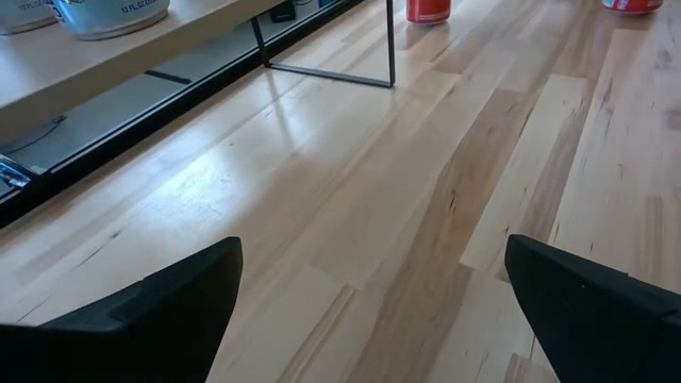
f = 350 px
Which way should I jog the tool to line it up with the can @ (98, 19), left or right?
Left, as far as I can tell.

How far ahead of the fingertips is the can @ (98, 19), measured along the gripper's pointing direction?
93 millimeters.

